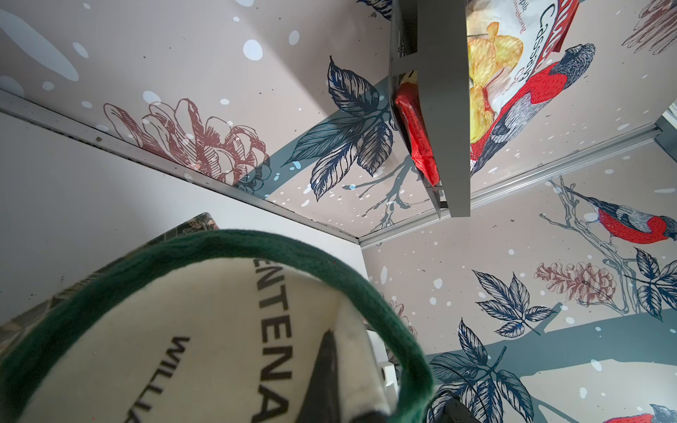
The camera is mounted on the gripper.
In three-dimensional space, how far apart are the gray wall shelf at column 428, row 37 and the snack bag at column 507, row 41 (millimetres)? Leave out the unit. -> 101
